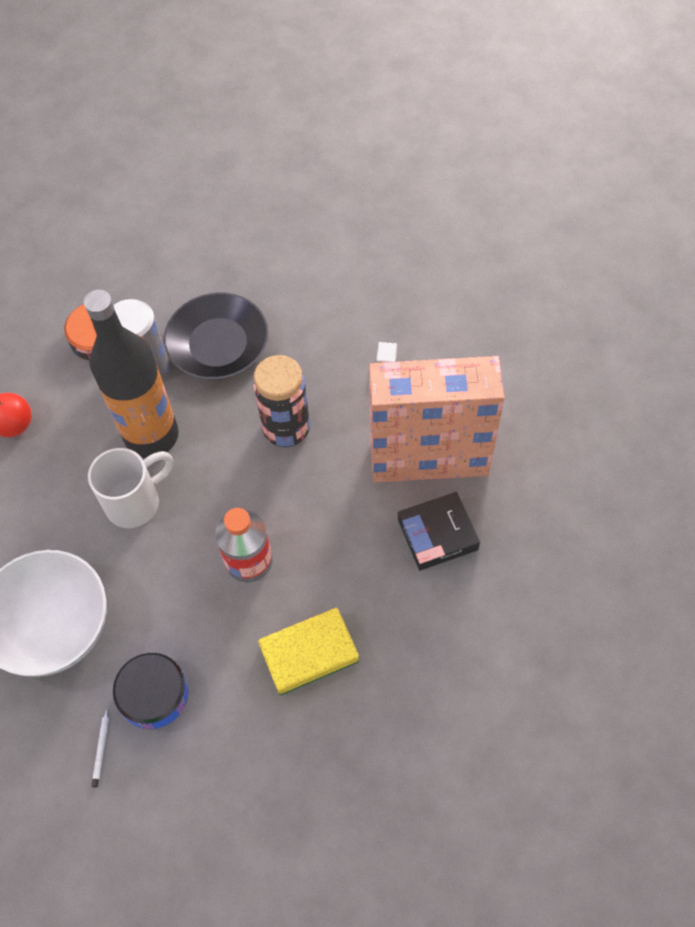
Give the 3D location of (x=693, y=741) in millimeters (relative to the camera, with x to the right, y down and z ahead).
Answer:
(402, 323, 1191)

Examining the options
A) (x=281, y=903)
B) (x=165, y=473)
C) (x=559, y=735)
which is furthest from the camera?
(x=165, y=473)

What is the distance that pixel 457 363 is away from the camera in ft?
3.961

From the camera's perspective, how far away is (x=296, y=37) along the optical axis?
1.762 m

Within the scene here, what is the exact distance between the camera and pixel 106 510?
4.280ft

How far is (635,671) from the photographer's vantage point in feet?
4.042

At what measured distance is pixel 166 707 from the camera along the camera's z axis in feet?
3.911

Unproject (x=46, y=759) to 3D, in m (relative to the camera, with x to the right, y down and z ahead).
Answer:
(-0.353, 0.347, 1.202)

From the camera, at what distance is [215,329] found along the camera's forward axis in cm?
147.7

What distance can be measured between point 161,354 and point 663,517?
0.703 m

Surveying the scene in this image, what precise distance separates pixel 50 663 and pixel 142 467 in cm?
26.5

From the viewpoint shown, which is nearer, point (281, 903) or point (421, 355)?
point (281, 903)

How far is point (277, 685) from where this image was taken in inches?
47.64

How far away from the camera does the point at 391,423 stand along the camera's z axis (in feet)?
4.011

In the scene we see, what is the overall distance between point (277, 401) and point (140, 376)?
0.172 m

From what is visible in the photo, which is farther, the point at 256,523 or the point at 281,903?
the point at 256,523

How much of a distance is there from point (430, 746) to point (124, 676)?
14.51 inches

